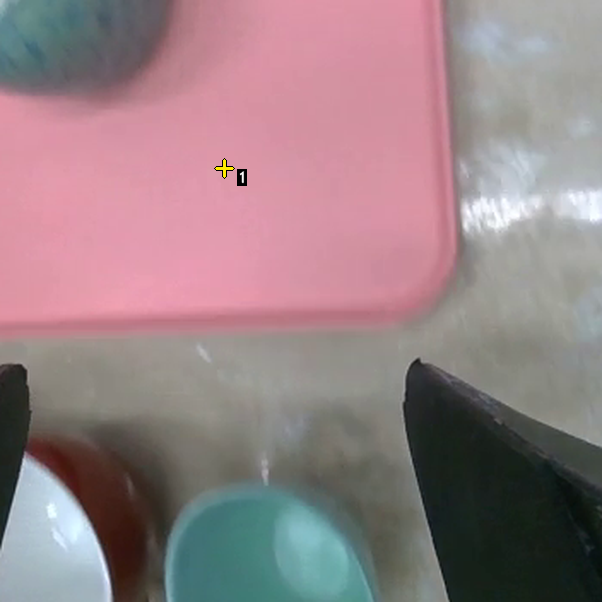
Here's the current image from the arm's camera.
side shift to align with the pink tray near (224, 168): 0.003 m to the right
